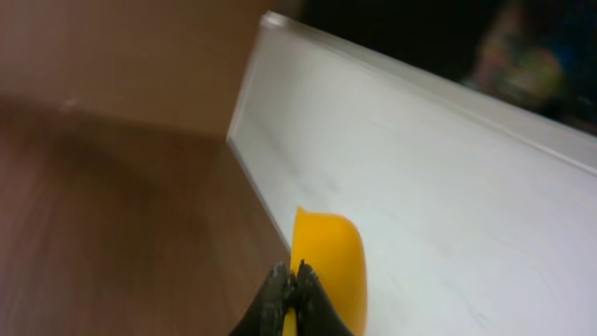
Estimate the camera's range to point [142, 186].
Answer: approx. 59.6cm
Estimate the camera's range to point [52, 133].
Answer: approx. 63.6cm
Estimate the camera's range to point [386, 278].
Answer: approx. 39.2cm
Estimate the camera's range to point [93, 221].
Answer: approx. 47.5cm
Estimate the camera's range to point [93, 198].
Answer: approx. 51.9cm
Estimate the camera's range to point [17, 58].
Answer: approx. 66.5cm
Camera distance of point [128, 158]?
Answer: approx. 66.2cm
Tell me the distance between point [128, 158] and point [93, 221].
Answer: approx. 22.0cm
